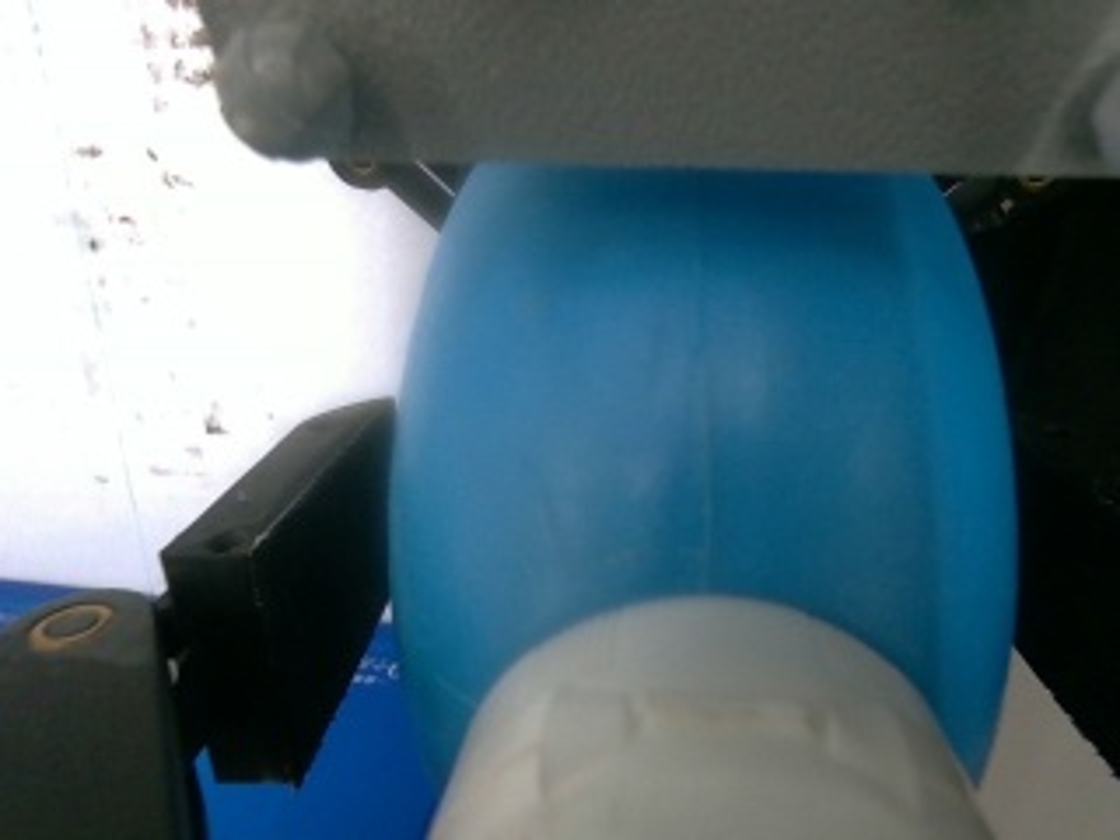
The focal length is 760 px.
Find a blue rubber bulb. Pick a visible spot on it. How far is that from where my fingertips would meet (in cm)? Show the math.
Where the fingertips would meet: at (671, 464), depth ≈ 11.2 cm
Blue rubber bulb: at (701, 421), depth ≈ 6.4 cm
Ahead = object depth - fingertip depth = 6.4 - 11.2 = -4.8 cm
Right of the fingertips ≈ -0.2 cm
Down from the fingertips ≈ -0.6 cm
Straight-line distance = √(ahead² + right² + down²) = √((-4.8)² + (-0.2)² + (-0.6)²) = 4.8 cm
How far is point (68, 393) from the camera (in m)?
0.286
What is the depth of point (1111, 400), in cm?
34.4
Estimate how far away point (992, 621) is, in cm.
7.0
